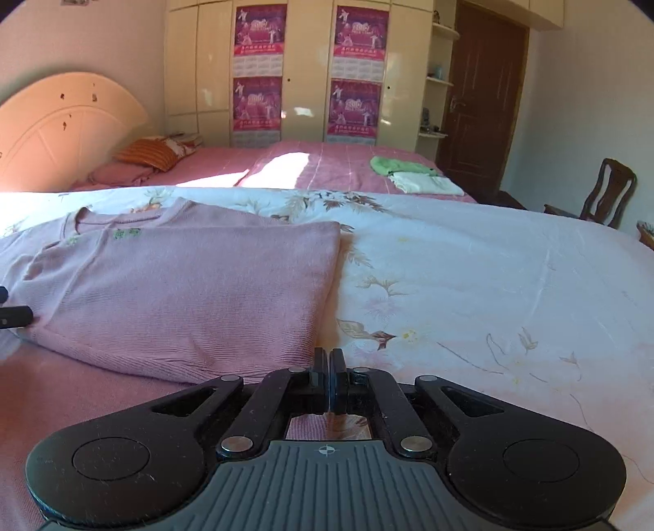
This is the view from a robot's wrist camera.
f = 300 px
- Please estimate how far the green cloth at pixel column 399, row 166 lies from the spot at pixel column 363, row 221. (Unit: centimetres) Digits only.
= 117.7
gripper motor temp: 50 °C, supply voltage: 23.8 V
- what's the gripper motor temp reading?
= 50 °C
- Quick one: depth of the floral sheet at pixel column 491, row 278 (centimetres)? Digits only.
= 25.7
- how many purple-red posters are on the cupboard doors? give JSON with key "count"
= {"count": 4}
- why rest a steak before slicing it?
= Resting lets the juices settle so less runs out when you cut it.
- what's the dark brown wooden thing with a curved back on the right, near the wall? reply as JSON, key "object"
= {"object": "chair"}
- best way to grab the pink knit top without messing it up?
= Pinch it gently by an edge and lift slowly so the knit doesn't snag or stretch.
